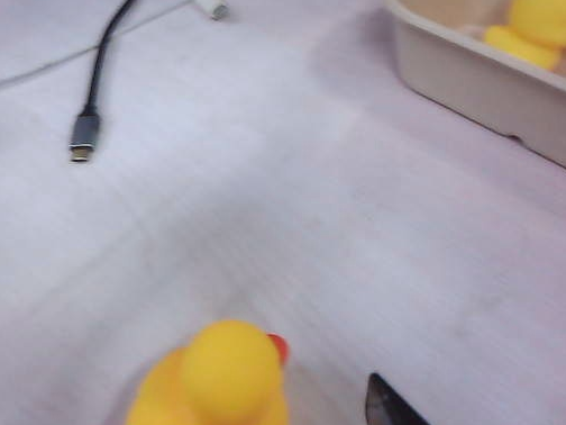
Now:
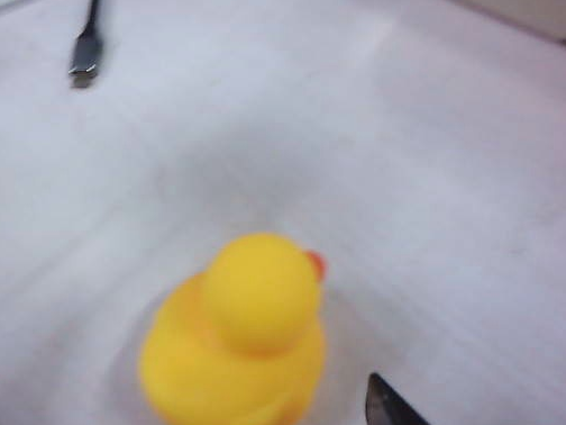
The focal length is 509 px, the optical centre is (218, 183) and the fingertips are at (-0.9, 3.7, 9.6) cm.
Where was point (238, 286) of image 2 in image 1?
[210, 370]
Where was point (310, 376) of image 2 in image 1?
out of view
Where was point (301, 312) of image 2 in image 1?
[263, 393]
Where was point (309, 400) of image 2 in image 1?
out of view
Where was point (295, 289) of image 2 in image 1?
[259, 373]
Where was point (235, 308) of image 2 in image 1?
[207, 390]
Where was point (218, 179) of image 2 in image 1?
[199, 253]
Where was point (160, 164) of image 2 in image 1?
[147, 238]
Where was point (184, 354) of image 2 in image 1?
out of view
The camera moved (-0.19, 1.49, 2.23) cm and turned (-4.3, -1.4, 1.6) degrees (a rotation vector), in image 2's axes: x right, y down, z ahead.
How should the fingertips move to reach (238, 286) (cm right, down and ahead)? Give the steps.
In image 1: (210, 370)
Lens distortion: small
Corrected for the turn = (210, 370) rotated by (4.3, 1.4, -1.6) degrees = (227, 328)
Disparity in y = 328 - 286 = 42 px
Pixels from centre = 328 - 183 = 145 px
Depth = (focal length · move down - pixels from centre · move ahead) / disparity = (509 · 1.49 - 145 · 2.23) / 42 = (758.41 - 323.35) / 42 = 435.06 / 42 = 10.4 cm
Right of the camera = (x - centre x) · depth / focal length = (238 - 218) · 10.4 / 509 = 0.4 cm
Down from the camera = (y - centre y) · depth / focal length = (286 - 183) · 10.4 / 509 = 2.1 cm
Offset = (right, down, depth) - fingertips = (0.4, 2.1, 10.4) - (-0.9, 3.7, 9.6) = (1.3, -1.6, 0.8) cm
Is that point where the fingertips would close? no
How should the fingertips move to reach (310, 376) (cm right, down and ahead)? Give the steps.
In image 1: out of view, so can't triangulate
Estimated depth ≈ 12.3 cm
Right of the camera = (x - centre x) · depth / focal length = (310 - 218) · 12.3 / 509 = 2.2 cm
Down from the camera = (y - centre y) · depth / focal length = (376 - 183) · 12.3 / 509 = 4.7 cm
Offset = (right, down, depth) - fingertips = (2.2, 4.7, 12.3) - (-0.9, 3.7, 9.6) = (3.1, 1.0, 2.7) cm
Is that point where the fingertips would close? no
